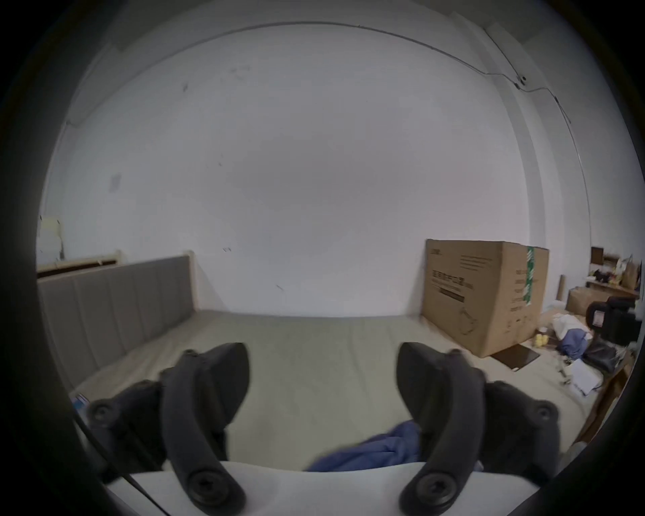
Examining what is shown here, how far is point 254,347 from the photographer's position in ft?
2.38

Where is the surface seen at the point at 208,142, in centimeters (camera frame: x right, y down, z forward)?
(-78.4, -79.6, 99.3)

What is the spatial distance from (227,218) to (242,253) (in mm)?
238

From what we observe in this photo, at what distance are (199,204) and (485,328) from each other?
1.69 metres

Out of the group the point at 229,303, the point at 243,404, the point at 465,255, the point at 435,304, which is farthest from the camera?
the point at 229,303

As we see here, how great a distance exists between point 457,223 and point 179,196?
1.95 meters

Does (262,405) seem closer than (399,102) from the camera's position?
Yes

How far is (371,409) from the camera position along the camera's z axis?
1.340ft

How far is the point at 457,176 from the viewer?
3.592ft

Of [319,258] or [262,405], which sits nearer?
[262,405]

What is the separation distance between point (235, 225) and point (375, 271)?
89.6cm

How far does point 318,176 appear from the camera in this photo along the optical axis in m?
1.06

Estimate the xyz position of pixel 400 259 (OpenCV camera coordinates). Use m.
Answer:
(0.489, 0.003, 1.129)

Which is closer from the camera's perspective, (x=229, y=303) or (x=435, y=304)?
(x=435, y=304)

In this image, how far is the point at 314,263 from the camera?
3.630 ft

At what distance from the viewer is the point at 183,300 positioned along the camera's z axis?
0.92m

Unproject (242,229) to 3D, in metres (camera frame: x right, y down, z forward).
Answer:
(-0.480, -0.176, 1.068)

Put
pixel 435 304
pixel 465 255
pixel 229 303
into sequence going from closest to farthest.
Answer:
pixel 465 255 → pixel 435 304 → pixel 229 303

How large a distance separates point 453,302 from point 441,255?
0.28m

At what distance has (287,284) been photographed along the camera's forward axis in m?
1.11

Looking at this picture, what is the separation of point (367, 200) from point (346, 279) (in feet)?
1.62

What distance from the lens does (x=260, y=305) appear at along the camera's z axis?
111.5 centimetres

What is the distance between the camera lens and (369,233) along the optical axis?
1.10 meters
